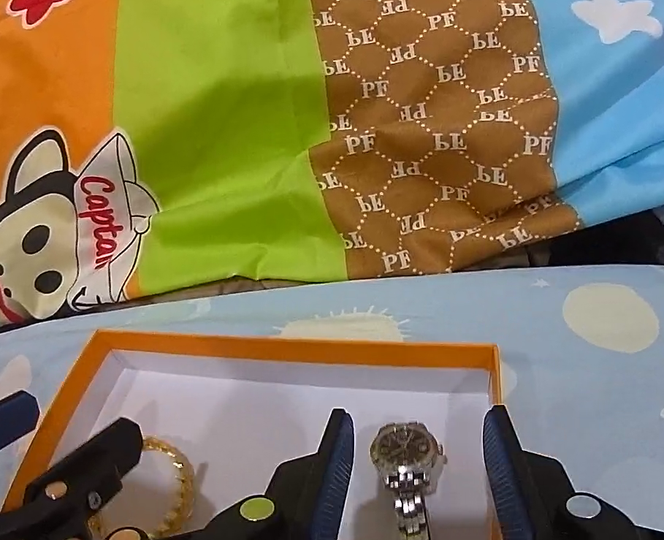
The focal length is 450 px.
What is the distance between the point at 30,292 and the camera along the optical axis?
31.1 cm

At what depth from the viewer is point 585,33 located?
0.762 feet

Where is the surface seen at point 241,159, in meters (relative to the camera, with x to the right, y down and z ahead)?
(-0.061, -0.072, 0.288)

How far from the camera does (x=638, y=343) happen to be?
178mm

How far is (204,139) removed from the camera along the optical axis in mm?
283

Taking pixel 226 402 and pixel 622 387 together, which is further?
pixel 226 402

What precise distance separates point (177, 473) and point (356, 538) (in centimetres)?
8.6

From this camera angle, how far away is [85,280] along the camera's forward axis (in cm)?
30.8

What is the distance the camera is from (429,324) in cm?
22.1

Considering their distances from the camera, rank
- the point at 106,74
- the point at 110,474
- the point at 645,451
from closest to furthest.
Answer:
the point at 110,474 < the point at 645,451 < the point at 106,74

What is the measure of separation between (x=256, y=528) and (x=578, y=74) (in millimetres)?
283

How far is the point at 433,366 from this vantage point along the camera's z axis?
0.179m

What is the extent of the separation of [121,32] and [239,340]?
9.57 inches

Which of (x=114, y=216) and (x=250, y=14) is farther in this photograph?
(x=114, y=216)

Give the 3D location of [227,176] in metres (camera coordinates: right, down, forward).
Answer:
(-0.071, -0.062, 0.292)

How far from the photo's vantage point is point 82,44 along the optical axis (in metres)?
0.271

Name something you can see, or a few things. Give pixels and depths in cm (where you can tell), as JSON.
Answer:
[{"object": "box", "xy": [72, 383], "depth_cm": 20.6}, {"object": "watch", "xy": [410, 495], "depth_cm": 14.3}, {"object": "bangle", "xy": [173, 489]}]

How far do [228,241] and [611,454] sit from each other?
24.9 cm
